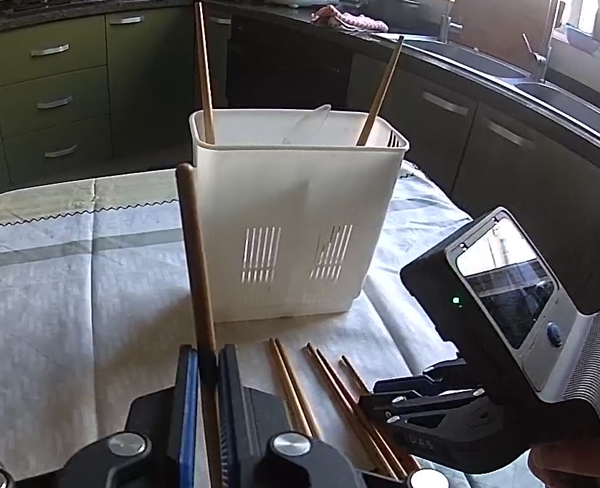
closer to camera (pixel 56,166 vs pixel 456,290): Pixel 456,290
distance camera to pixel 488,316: 17.6 cm
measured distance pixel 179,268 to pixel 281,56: 117.8 cm
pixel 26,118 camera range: 143.6 cm
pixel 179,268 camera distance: 39.8 cm
